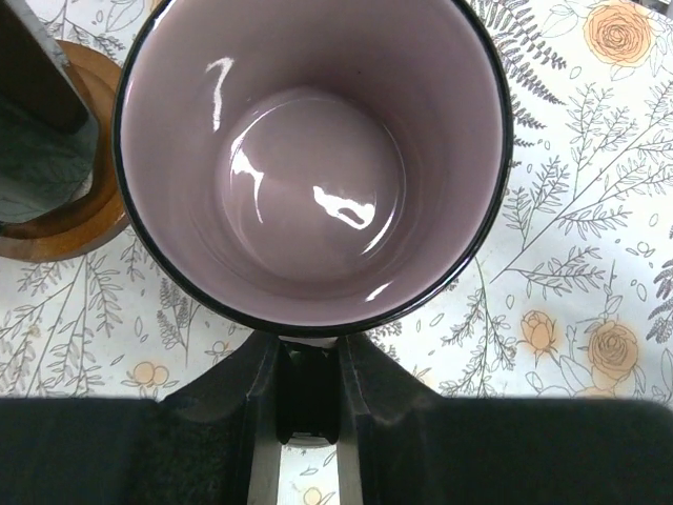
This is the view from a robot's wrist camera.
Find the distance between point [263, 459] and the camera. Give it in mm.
The camera is 74 millimeters from point [263, 459].

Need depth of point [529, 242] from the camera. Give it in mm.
Close to 235 millimeters.

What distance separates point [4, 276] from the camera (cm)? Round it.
I'd estimate 21 centimeters.

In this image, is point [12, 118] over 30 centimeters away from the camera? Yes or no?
no

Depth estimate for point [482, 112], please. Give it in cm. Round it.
Close to 11 centimeters.

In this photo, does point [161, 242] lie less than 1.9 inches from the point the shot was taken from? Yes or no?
no

